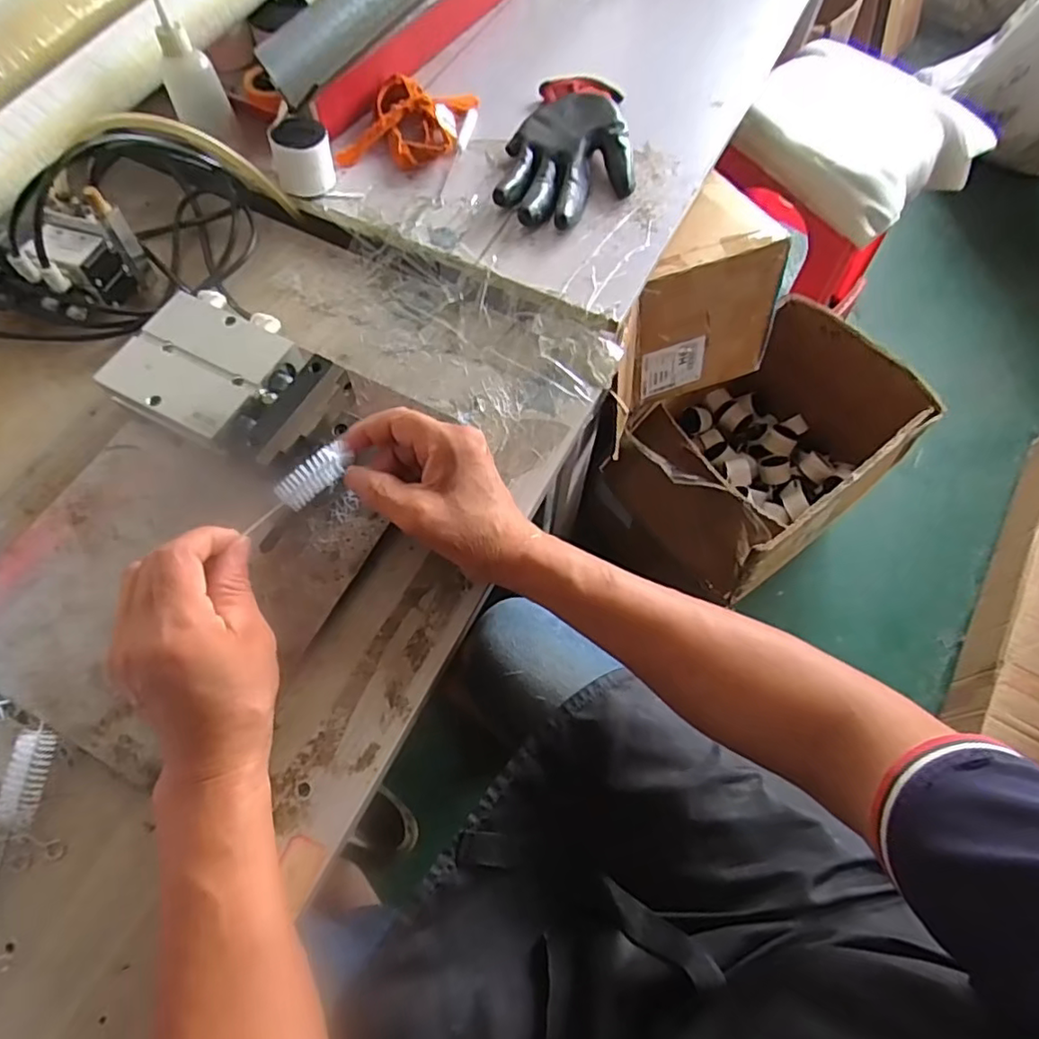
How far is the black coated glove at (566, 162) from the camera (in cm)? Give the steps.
Edge pixels: (563, 77), (563, 231)
True size: about 14.6 cm
Size in pixels = 231 - 77 = 154 px
Focal length: about 600 px
Distance from the camera = focal length * true size / size in pixels = 600 * 14.6 / 154 = 56.9 cm
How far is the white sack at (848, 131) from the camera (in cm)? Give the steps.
Edge pixels: (788, 60), (957, 191)
True size: about 36.0 cm
Size in pixels = sqrt((957 - 788)^2 + (191 - 60)^2) = 214 px
Distance from the camera = focal length * true size / size in pixels = 600 * 36.0 / 214 = 100.9 cm
